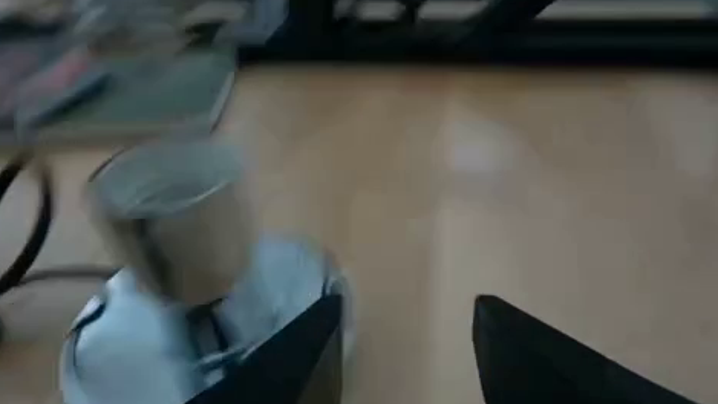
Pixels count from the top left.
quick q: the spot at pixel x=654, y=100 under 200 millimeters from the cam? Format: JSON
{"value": false}
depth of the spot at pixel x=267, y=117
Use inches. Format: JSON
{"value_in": 13.4}
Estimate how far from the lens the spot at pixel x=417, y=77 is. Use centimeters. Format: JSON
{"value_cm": 38.3}
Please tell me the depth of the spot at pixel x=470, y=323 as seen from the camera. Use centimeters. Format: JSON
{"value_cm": 18.8}
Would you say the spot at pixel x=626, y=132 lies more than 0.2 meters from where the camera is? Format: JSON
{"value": true}
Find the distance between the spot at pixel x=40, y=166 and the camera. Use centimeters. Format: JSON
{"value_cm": 30.1}
